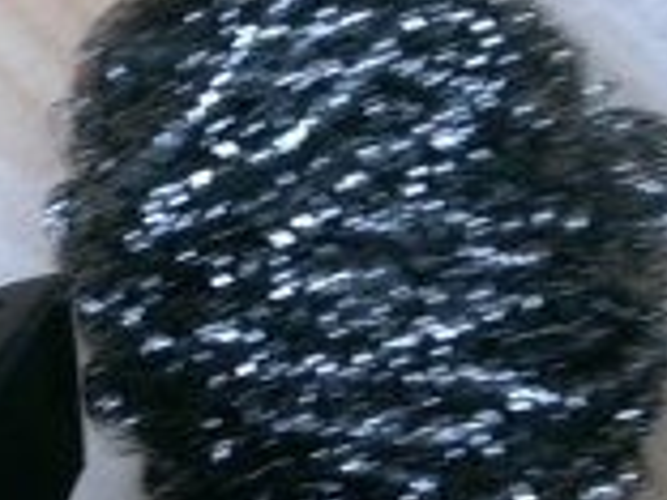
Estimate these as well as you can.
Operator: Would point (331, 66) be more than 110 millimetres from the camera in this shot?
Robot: no
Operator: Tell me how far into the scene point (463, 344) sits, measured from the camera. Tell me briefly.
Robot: Looks like 70 millimetres.
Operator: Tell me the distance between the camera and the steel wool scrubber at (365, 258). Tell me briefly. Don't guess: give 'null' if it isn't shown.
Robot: It's about 70 millimetres away.
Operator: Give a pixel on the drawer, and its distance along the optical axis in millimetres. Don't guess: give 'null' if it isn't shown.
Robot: null
